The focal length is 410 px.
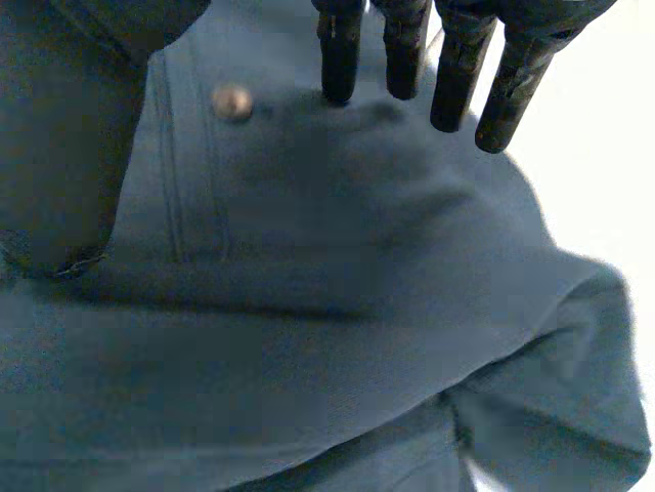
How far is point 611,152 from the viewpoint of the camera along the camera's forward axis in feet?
1.902

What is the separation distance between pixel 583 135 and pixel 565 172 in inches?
2.34

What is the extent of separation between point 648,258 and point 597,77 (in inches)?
11.06

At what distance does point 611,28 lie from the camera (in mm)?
597

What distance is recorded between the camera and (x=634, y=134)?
56.2 centimetres

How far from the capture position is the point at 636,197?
55.2 cm

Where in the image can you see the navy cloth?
(306, 308)

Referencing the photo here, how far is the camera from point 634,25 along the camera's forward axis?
577mm

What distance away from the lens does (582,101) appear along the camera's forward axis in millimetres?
615

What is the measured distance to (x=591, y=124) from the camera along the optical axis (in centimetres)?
60.3

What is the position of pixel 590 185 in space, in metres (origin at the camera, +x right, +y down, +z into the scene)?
(0.396, -0.086, 0.595)

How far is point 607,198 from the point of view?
578 millimetres

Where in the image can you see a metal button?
[230,101]

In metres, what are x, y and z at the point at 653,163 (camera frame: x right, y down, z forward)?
(0.448, -0.108, 0.542)
